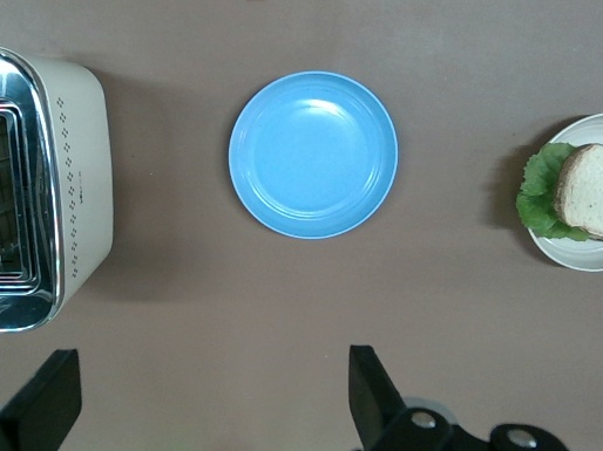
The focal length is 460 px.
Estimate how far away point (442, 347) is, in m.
0.606
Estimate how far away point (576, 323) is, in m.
0.602
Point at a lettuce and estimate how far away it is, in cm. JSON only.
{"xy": [539, 192], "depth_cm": 52.5}
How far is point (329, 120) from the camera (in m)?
0.541
